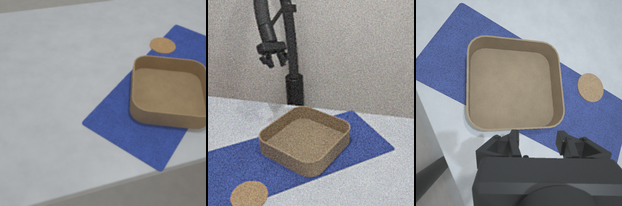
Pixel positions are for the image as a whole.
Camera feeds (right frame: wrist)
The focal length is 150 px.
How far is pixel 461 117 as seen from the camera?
1.239 feet

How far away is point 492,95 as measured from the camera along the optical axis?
40.3cm

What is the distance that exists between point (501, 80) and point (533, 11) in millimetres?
275

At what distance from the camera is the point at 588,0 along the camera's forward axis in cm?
57.1

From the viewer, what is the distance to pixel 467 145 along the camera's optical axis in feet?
1.211

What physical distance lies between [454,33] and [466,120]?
248mm

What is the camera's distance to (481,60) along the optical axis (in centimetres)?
41.3

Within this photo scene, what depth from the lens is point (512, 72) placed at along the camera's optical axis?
430mm

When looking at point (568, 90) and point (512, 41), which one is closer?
point (512, 41)

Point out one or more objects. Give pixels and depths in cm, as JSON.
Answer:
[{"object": "coaster", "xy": [590, 87], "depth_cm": 48.9}, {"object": "bin", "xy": [513, 84], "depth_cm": 42.4}]

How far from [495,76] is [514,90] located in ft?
0.217

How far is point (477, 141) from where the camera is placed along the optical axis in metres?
0.377

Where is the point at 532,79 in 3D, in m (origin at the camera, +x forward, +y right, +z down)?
(0.442, 0.041, -0.071)

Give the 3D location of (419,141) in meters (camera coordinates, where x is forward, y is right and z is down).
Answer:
(0.949, -0.650, 0.254)

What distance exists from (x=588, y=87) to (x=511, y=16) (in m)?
0.341

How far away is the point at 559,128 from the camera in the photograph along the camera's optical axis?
1.439ft
